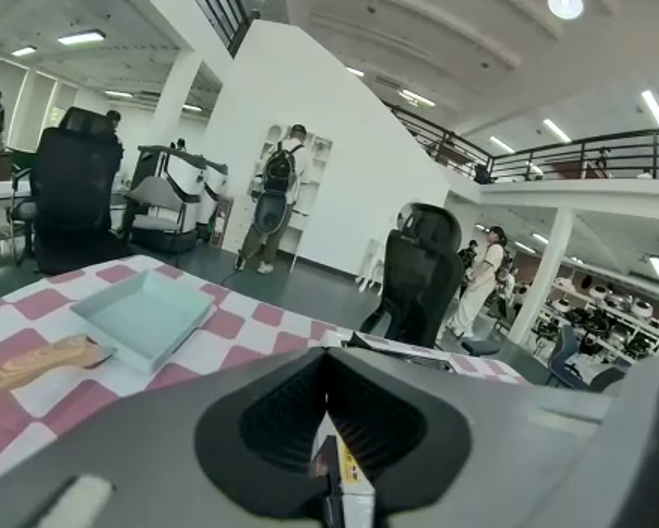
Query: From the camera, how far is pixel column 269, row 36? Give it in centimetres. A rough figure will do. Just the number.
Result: 239
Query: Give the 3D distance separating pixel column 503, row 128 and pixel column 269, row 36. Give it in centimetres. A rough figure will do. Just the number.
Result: 549
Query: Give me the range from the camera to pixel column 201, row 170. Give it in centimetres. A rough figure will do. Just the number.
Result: 206
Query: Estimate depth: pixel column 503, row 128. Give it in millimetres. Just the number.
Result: 4095
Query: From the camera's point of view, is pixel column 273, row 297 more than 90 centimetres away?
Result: Yes
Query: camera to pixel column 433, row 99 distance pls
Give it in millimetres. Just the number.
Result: 4369
